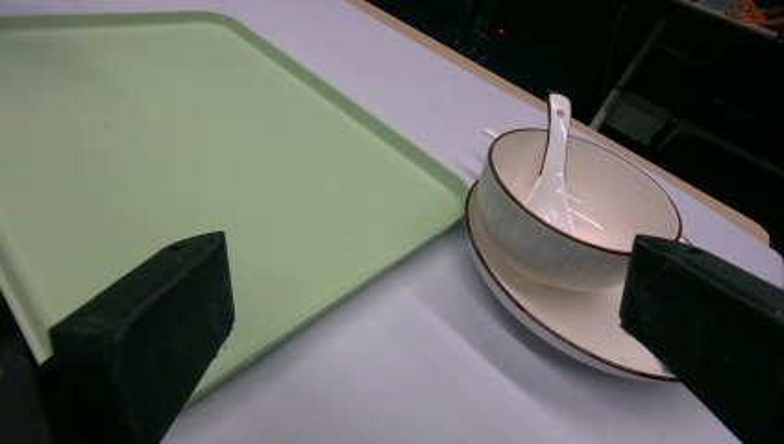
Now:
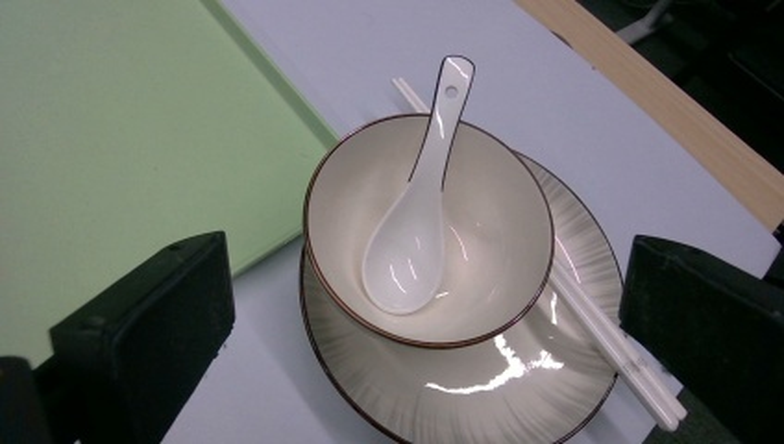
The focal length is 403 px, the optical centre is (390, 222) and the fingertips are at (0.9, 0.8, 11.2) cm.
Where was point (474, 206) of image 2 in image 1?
[588, 196]
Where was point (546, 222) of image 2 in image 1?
[662, 197]
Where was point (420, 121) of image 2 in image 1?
[540, 134]
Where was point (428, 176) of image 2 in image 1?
[554, 171]
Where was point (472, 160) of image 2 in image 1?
[579, 163]
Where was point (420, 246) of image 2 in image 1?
[557, 217]
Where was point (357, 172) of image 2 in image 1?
[503, 168]
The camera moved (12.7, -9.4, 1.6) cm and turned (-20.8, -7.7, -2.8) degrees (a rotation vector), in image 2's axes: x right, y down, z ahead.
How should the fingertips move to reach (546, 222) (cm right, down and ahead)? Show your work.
Match in image 1: (662, 197)
Lens distortion: small
Without the rotation = (662, 197) rotated by (20.8, 7.7, 2.8) degrees = (787, 45)
Disparity in x = 787 - 546 = 241 px
Pixels from centre = 787 - 390 = 397 px
Depth = (focal length · move right - pixels from centre · move ahead) / disparity = (403 · 12.7 - 397 · 1.6) / 241 = (5118.1 - 635.2) / 241 = 4482.9 / 241 = 18.6 cm
Right of the camera = (x - centre x) · depth / focal length = (546 - 390) · 18.6 / 403 = 7.2 cm
Down from the camera = (y - centre y) · depth / focal length = (222 - 222) · 18.6 / 403 = 0.0 cm
From the fingertips = (right, down, depth) - fingertips = (7.2, 0.0, 18.6) - (0.9, 0.8, 11.2) = (6.3, -0.8, 7.4) cm
Is that point where the fingertips would close? no
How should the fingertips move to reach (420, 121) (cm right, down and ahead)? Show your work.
Match in image 1: (540, 134)
Lens distortion: small
Without the rotation = (540, 134) rotated by (20.8, 7.7, 2.8) degrees = (648, -43)
Disparity in x = 648 - 420 = 228 px
Pixels from centre = 648 - 390 = 258 px
Depth = (focal length · move right - pixels from centre · move ahead) / disparity = (403 · 12.7 - 258 · 1.6) / 228 = (5118.1 - 412.8) / 228 = 4705.3 / 228 = 20.6 cm
Right of the camera = (x - centre x) · depth / focal length = (420 - 390) · 20.6 / 403 = 1.5 cm
Down from the camera = (y - centre y) · depth / focal length = (121 - 222) · 20.6 / 403 = -5.2 cm
From the fingertips = (right, down, depth) - fingertips = (1.5, -5.2, 20.6) - (0.9, 0.8, 11.2) = (0.6, -6.0, 9.4) cm
Is that point where the fingertips would close? no
